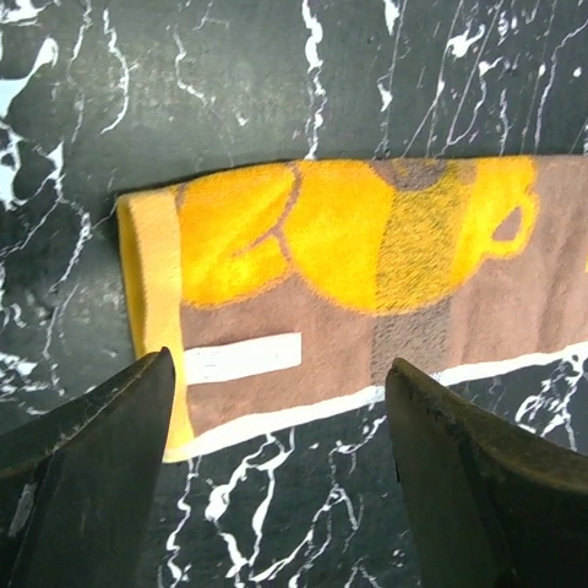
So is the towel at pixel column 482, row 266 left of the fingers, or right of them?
Confirmed: right.
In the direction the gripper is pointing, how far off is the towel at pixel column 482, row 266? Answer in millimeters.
Close to 114 mm.
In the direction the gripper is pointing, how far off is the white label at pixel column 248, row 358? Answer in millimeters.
Around 49 mm forward.
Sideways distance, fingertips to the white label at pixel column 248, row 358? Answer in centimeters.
1.4 cm left or so.
